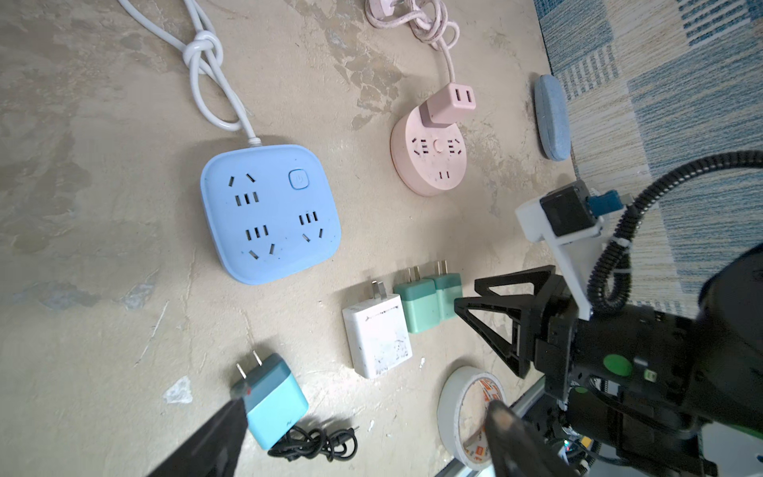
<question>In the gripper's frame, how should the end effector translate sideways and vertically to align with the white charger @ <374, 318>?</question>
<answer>1.0 cm to the right, then 8.6 cm down.</answer>
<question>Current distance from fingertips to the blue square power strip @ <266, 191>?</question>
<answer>15.9 cm.</answer>
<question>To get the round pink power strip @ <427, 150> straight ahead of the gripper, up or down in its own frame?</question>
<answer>Up.</answer>
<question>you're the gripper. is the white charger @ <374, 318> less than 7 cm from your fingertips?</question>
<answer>No.</answer>
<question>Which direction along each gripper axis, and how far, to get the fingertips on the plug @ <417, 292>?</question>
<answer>5.5 cm to the right, then 8.8 cm down, then 15.7 cm forward.</answer>
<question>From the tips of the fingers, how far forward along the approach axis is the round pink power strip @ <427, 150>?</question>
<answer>25.4 cm.</answer>
